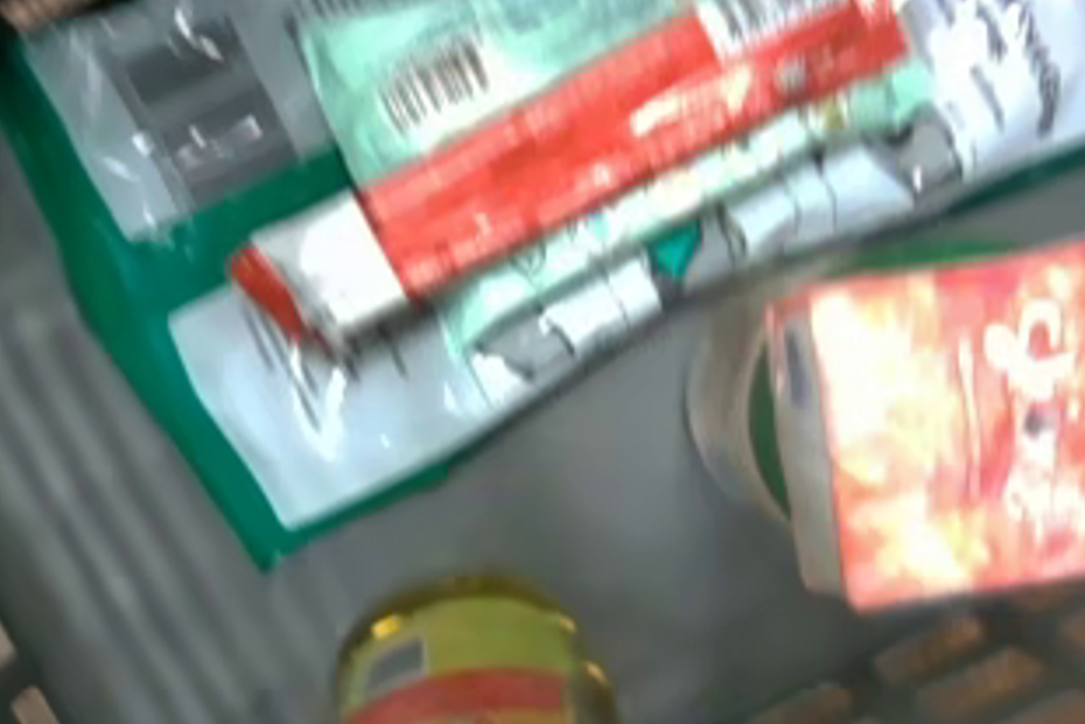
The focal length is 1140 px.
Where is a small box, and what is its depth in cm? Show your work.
Pixel: (1020, 393)
Edges: (1001, 255), (1048, 581)
Span in the image = sqrt((1048 - 1001)^2 + (581 - 255)^2) = 329 px
Real span ≈ 5.3 cm
Depth = focal length * real span / span in the image = 1140 * 5.3 / 329 = 18.4 cm
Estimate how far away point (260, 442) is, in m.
0.279
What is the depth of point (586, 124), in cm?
24.5
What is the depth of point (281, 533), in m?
0.286
